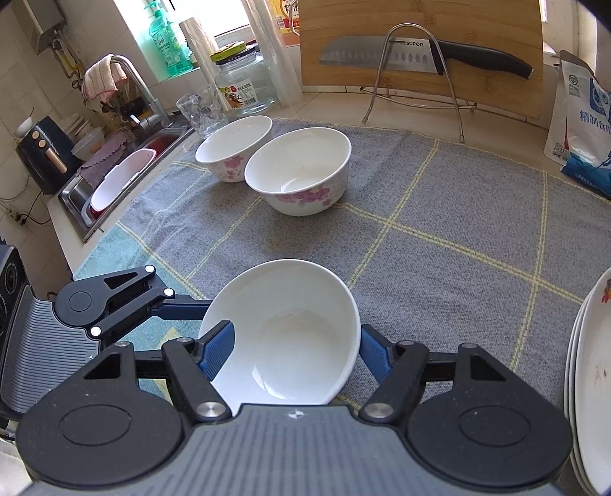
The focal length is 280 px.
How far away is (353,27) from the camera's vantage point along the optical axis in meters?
0.288

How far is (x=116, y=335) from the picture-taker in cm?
15.4

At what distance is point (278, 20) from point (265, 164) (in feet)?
1.163

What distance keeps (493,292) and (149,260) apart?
0.374 metres

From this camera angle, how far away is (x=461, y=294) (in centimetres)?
19.2

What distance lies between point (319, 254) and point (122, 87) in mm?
1059

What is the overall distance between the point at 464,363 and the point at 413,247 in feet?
0.564

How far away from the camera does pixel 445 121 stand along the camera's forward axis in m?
0.324

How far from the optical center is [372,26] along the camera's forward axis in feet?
0.894

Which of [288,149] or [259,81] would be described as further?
[259,81]

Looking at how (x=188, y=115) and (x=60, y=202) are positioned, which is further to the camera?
(x=60, y=202)

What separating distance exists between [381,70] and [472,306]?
312 millimetres

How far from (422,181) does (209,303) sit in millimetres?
239

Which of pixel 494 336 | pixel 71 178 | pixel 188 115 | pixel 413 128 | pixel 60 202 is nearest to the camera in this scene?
pixel 494 336

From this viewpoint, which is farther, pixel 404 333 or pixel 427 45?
pixel 427 45

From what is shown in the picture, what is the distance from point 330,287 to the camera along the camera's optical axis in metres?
0.153

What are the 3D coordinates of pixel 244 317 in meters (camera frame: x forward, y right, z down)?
(0.170, -0.031, 0.034)

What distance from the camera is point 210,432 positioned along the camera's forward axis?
49mm

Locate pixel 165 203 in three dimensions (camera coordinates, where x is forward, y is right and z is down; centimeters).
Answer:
(40.3, -20.1, -8.9)

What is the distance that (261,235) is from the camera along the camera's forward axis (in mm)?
294

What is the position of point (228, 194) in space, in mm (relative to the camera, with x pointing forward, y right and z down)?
(348, -84, -84)

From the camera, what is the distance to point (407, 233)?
241mm

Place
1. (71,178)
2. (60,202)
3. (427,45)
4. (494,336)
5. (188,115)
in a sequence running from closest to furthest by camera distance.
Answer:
(494,336) < (427,45) < (188,115) < (60,202) < (71,178)
